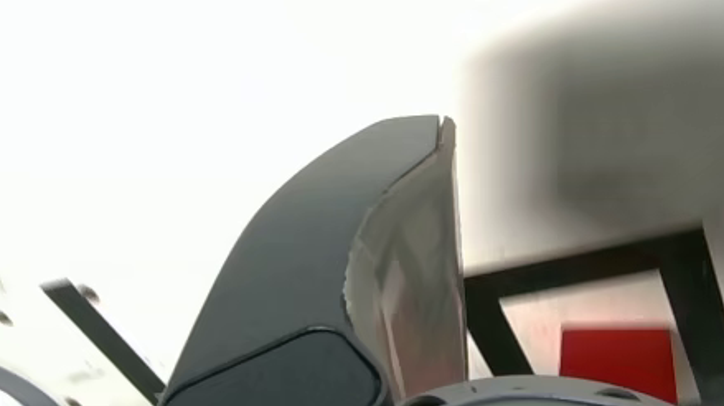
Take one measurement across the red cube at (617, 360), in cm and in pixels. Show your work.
Real size ≈ 4.1 cm
Edges: (561, 358), (673, 363)
Size in the image = sqrt((673 - 561)^2 + (363 - 358)^2) = 112 px
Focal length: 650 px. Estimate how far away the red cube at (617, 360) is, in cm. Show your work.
Distance = focal length * real size / size in the image = 650 * 4.1 / 112 = 23.8 cm
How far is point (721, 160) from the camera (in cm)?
19.9
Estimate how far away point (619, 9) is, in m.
0.179
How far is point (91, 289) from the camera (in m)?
0.294
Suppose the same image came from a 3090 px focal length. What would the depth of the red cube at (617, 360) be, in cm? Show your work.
Distance = focal length * real size / size in the image = 3090 * 4.1 / 112 = 113.1 cm
